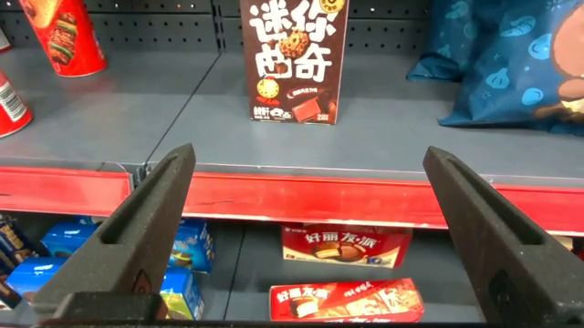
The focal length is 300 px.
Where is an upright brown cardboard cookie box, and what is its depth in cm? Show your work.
Location: (294, 59)
Opposite edges: (245, 62), (341, 62)
Apparent size = 341 - 245 = 96 px
Real size: about 9.2 cm
Distance = focal length * real size / apparent size = 300 * 9.2 / 96 = 28.8 cm
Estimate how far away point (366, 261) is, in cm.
67.0
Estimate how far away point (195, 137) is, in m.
0.305
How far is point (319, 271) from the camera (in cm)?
65.9
